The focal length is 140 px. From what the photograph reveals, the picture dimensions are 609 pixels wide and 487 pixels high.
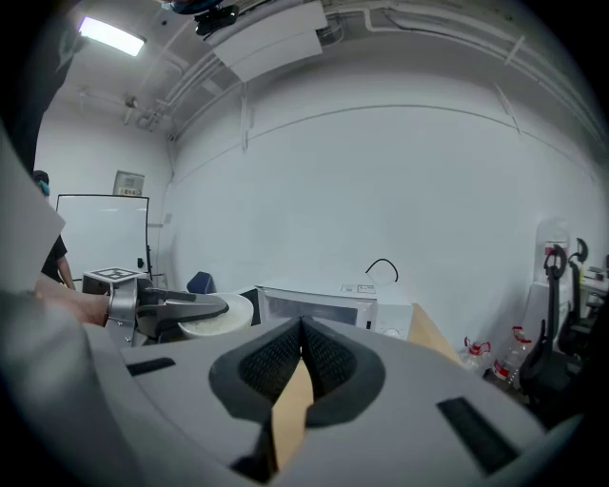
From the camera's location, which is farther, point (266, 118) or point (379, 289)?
point (266, 118)

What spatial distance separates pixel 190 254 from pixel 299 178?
152.1 centimetres

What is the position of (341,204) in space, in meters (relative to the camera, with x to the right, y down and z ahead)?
(0.224, -0.238, 0.849)

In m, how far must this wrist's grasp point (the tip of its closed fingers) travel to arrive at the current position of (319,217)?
0.831

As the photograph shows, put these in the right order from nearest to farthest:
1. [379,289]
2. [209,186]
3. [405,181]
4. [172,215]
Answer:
1. [379,289]
2. [405,181]
3. [209,186]
4. [172,215]

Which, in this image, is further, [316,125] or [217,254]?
[217,254]

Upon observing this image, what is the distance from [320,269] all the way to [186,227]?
1.678 meters

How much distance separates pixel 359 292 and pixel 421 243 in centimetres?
65.2

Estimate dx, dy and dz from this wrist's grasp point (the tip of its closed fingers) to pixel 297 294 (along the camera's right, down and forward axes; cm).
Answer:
(-1.2, 7.9, 25.6)

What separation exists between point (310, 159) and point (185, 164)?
191.6 cm

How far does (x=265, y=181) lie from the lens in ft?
3.408

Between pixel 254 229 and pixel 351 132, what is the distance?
994mm

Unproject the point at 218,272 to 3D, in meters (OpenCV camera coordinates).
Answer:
(-0.836, 0.280, 1.260)

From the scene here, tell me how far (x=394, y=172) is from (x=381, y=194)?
166 millimetres

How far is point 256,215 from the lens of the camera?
107.1cm

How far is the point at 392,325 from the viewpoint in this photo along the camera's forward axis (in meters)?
0.251

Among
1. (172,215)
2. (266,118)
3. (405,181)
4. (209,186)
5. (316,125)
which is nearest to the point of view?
(405,181)

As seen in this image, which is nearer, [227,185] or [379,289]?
[379,289]

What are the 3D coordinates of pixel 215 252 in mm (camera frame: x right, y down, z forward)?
(-863, 85, 1264)

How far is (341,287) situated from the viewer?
36.9 centimetres

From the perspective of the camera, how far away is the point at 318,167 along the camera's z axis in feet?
2.922

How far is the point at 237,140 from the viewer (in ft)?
3.770

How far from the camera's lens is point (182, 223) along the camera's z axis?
1.518m

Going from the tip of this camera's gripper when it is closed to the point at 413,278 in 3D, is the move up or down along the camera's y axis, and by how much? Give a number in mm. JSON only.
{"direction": "down", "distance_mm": 148}

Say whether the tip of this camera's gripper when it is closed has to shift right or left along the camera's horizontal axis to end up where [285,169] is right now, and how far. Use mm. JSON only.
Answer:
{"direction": "left", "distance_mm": 128}

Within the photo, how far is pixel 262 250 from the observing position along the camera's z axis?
1.061 metres

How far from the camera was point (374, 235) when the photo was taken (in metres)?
0.787
